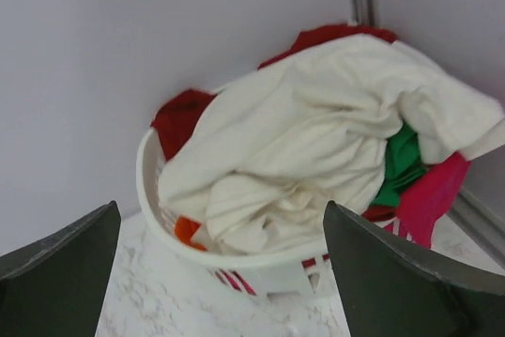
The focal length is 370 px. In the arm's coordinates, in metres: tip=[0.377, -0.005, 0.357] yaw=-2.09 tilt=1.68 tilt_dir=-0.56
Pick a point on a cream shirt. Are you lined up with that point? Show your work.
Cream shirt: at (320, 143)
Where the gripper would land if lowered straight down: below the image
Offset right in the image ≈ 0.051 m
Offset up in the image ≈ 0.151 m
Image right, in the arm's axes = (cos(yaw), sin(yaw)) = (cos(-2.09), sin(-2.09)) = (-0.496, -0.868)
Image up, in the arm's axes = (-sin(yaw), cos(yaw)) = (0.868, -0.496)
Move = offset right × image right + offset up × image up = 0.051 × (-0.496, -0.868) + 0.151 × (0.868, -0.496) = (0.106, -0.119) m
New position = tip + move = (0.377, -0.005) + (0.106, -0.119) = (0.483, -0.124) m
Distance to move = √(0.106² + (-0.119)²) = 0.159 m
Lined up (within 0.02 m)? 0.159 ≥ 0.02, so no
